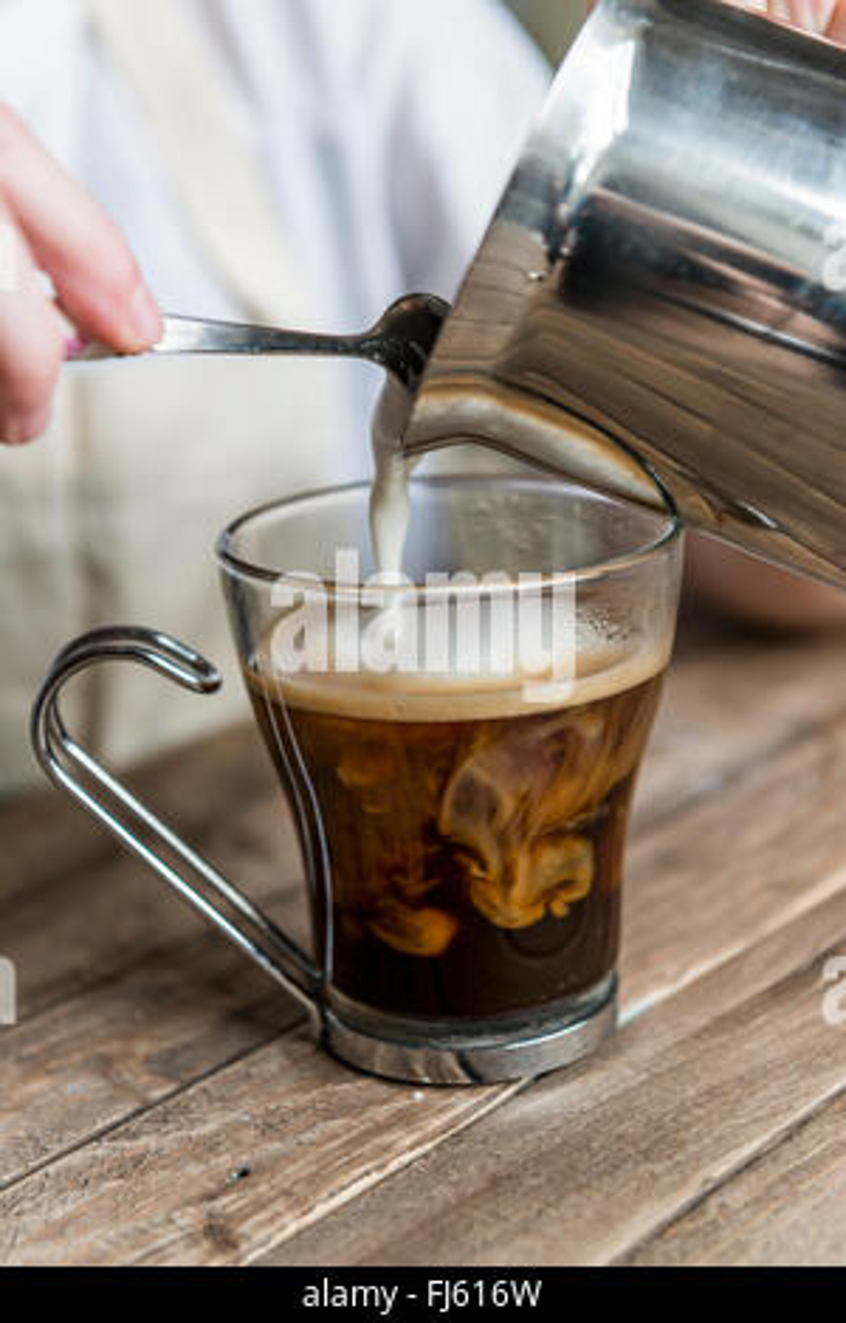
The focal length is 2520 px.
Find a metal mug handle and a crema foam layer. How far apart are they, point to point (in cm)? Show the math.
Metal mug handle: at (139, 816), depth ≈ 43.8 cm
Crema foam layer: at (463, 686), depth ≈ 41.2 cm
Gap in the image plane ≈ 6.0 cm
Depth gap = 43.8 − 41.2 = 2.6 cm
Distance = √(gap in the image plane² + depth gap²) = √(6.0² + 2.6²) = 6.5 cm
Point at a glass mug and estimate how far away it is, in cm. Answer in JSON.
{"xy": [430, 763], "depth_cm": 41.6}
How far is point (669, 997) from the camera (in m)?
0.453
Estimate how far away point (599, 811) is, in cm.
43.3
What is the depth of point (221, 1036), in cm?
45.1
